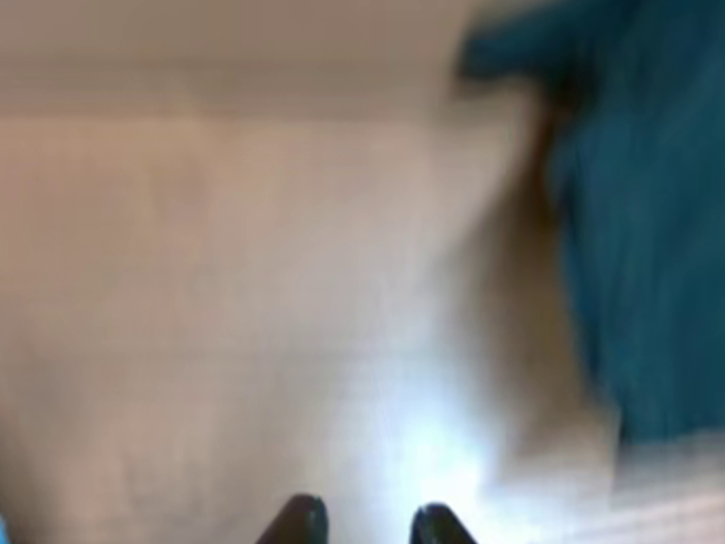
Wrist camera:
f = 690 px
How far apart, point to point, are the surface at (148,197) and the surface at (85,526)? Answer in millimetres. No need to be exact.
201mm
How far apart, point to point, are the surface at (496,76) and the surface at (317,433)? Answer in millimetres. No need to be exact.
265mm
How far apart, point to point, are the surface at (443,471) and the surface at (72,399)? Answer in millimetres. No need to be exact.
223mm
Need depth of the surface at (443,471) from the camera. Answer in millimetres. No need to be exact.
397mm
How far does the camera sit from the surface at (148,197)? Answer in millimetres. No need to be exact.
442mm
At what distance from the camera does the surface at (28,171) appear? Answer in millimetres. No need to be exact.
446mm
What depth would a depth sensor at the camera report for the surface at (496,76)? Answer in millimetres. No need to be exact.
469mm
